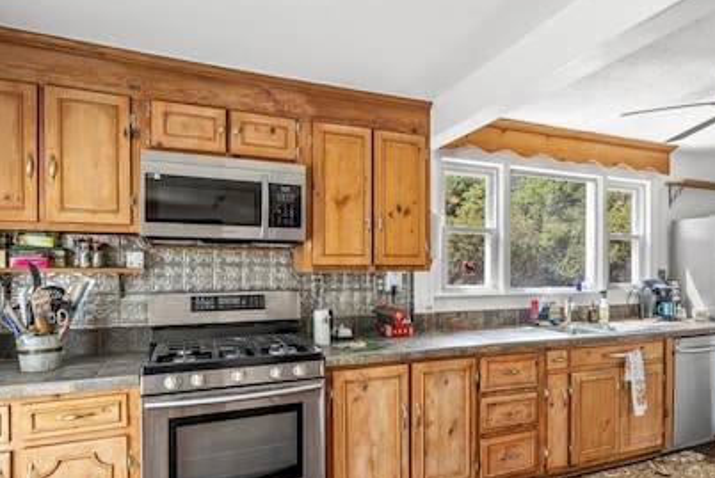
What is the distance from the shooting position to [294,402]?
98.1 inches

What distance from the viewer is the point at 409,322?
3.27 metres

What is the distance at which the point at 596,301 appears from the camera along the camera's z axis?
4.07m

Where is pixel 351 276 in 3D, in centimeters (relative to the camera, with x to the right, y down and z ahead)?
(-2, 25, 334)

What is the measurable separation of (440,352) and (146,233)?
1620 millimetres

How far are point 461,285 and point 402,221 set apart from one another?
87 cm

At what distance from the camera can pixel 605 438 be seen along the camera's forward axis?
10.4ft

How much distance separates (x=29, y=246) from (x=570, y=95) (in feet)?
10.1

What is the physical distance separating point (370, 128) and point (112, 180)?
141 centimetres

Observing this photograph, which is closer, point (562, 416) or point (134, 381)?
point (134, 381)

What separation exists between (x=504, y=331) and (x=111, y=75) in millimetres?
2761

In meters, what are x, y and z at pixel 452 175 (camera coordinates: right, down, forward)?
(0.73, -0.47, 3.80)

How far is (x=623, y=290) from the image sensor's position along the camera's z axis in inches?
165

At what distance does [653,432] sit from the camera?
10.9 ft

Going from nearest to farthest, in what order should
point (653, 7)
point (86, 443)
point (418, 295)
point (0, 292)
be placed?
point (653, 7) < point (86, 443) < point (0, 292) < point (418, 295)

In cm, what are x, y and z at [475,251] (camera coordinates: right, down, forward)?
(92, 10, 381)

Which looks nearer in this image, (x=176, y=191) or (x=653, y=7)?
(x=653, y=7)

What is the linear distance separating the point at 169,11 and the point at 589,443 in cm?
335

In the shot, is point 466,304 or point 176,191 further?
point 466,304

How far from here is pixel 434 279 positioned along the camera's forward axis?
11.7 feet

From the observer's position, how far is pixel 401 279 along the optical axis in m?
3.46

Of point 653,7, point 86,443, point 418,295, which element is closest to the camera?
point 653,7

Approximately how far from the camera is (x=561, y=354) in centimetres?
306
